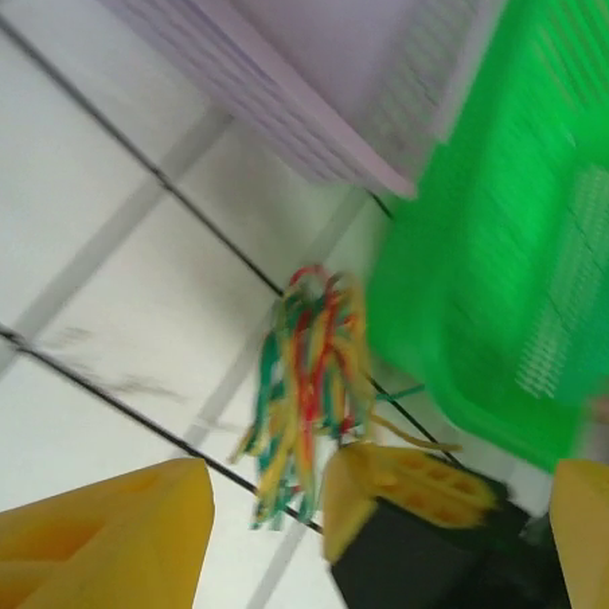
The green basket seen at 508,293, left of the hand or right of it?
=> right
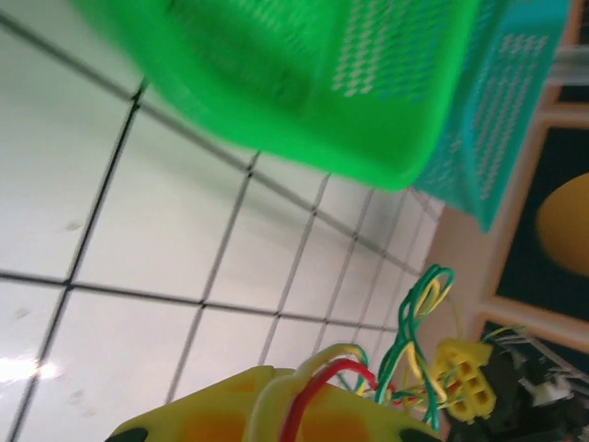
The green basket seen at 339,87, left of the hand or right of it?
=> right
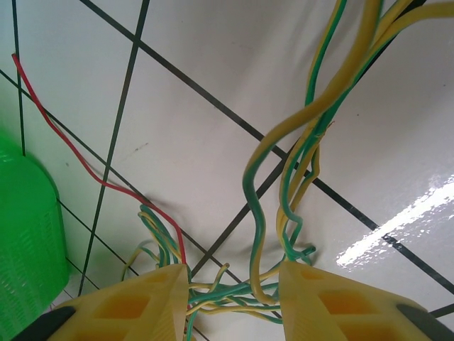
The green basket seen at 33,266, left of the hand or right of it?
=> left
